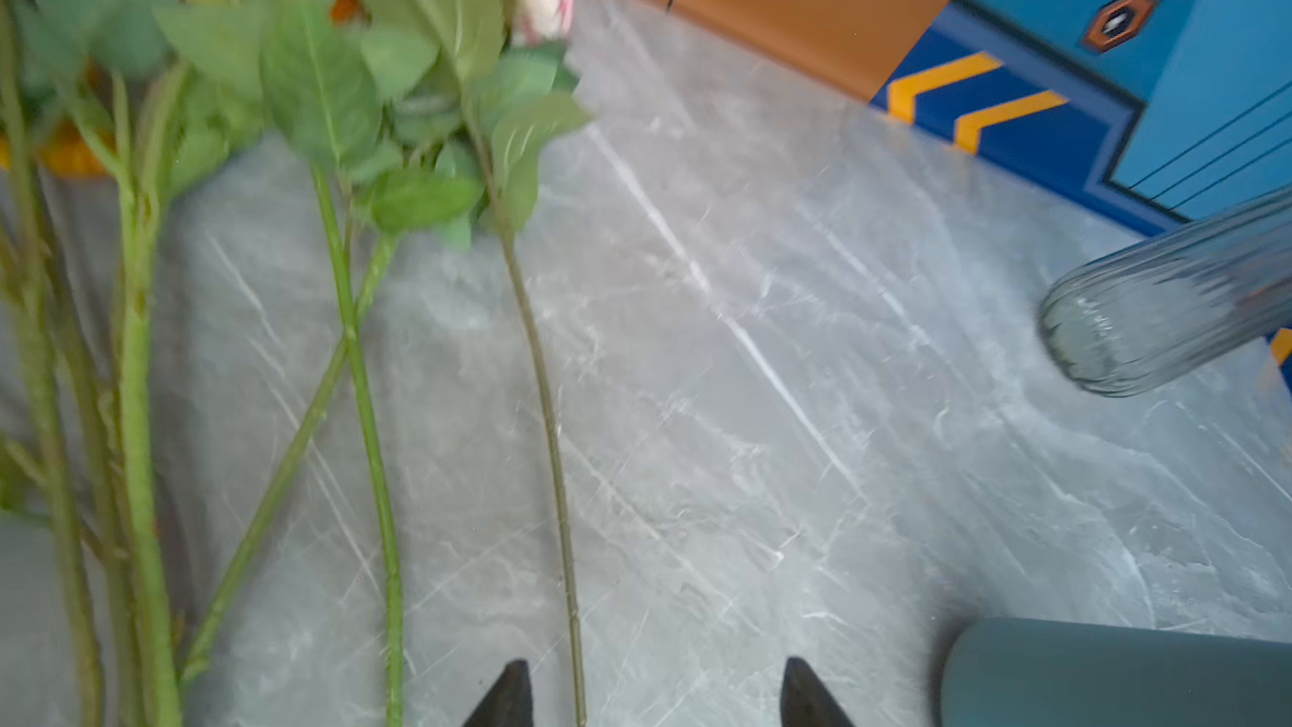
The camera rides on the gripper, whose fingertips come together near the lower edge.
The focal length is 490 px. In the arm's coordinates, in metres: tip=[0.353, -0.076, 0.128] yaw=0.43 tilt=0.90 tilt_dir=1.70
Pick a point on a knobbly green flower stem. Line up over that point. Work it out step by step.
Knobbly green flower stem: at (92, 693)
Where the gripper would land: (546, 653)
Error right in the image ~ -0.134 m
Error up in the image ~ -0.008 m
Image right, in the arm's axes = (cos(yaw), sin(yaw)) = (cos(0.43), sin(0.43)) = (0.909, 0.417)
Image up, in the arm's axes = (-sin(yaw), cos(yaw)) = (-0.417, 0.909)
Move = error right * image right + error up * image up = -0.134 * (0.909, 0.417) + (-0.008) * (-0.417, 0.909) = (-0.118, -0.063) m
Goal = tip + move = (0.353, -0.076) + (-0.118, -0.063) = (0.235, -0.139) m
Distance to move = sqrt((-0.118)**2 + (-0.063)**2) = 0.134 m
Lined up before the move (within 0.02 m)? 0.134 >= 0.02, so no
